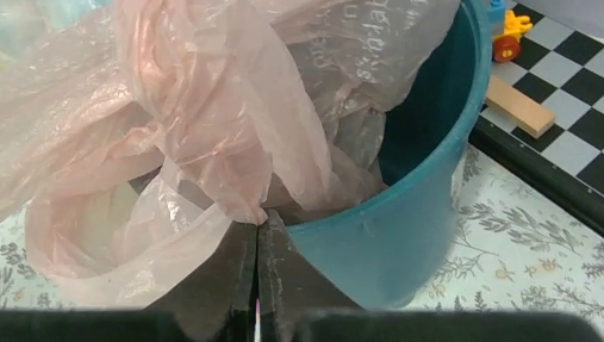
Operator: Work out how far the spot at (97, 171) is from the camera's viewpoint. Measure in m.
Robot: 0.242m
Operator: Tell me how far into the scene the spot at (567, 294) sits, measured from the camera. Measure in m.
Robot: 0.475m
Operator: Say the depth of the spot at (489, 235). Measure in m.
Robot: 0.518m
Operator: How much more distant than the spot at (300, 303) is the spot at (112, 206), in m?
Robot: 0.166m
Operator: Who is nearer to the camera, the spot at (384, 87) or the spot at (572, 156)?
Robot: the spot at (384, 87)
